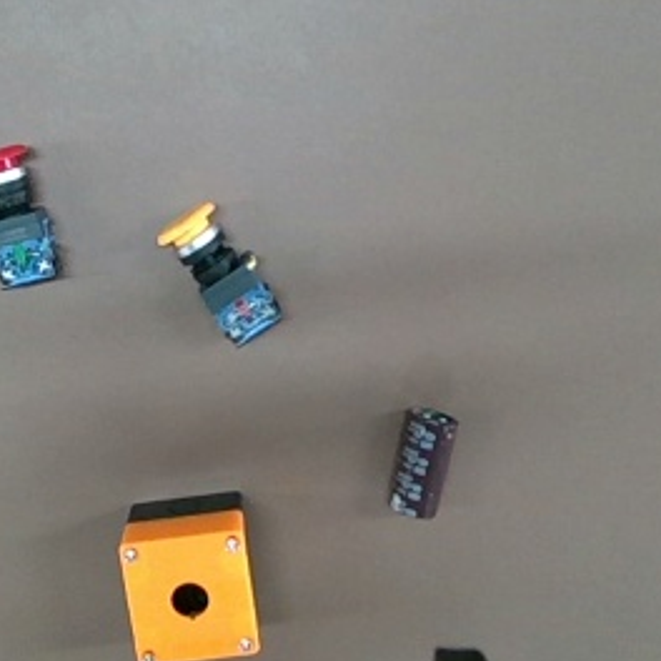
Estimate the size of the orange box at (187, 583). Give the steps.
Physical span ≈ 9.5 cm
Edge pixels: (176, 498), (197, 660)
Span in the image = √((197 - 176)² + (660 - 498)²) = 163 px
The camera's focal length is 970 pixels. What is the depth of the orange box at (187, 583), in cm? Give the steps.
Depth = focal length · physical span / span in the image = 970 · 9.5 / 163 = 56.5 cm
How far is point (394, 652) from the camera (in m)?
0.631
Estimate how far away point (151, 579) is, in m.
0.553
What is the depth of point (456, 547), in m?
0.616
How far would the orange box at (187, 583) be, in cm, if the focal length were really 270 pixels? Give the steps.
Depth = focal length · physical span / span in the image = 270 · 9.5 / 163 = 15.7 cm
